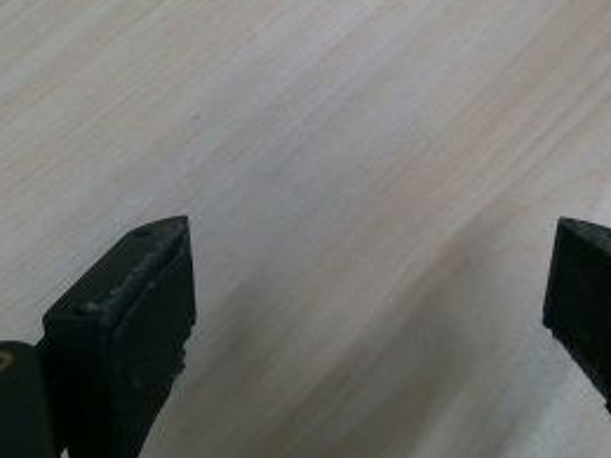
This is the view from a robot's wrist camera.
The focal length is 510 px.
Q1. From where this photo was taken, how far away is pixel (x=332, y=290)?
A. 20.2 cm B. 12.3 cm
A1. B.

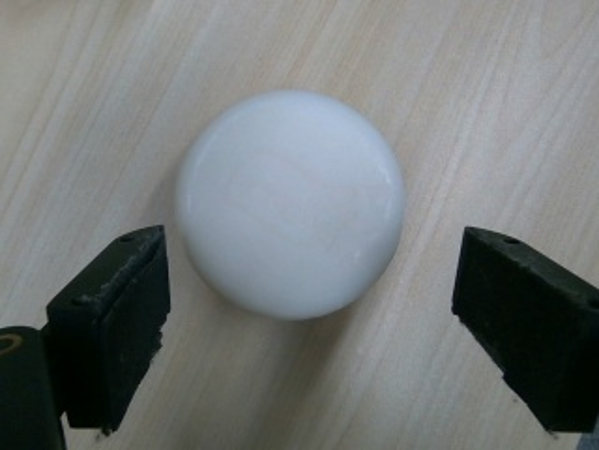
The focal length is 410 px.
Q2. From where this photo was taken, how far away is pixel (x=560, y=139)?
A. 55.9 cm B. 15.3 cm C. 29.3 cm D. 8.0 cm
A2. B.

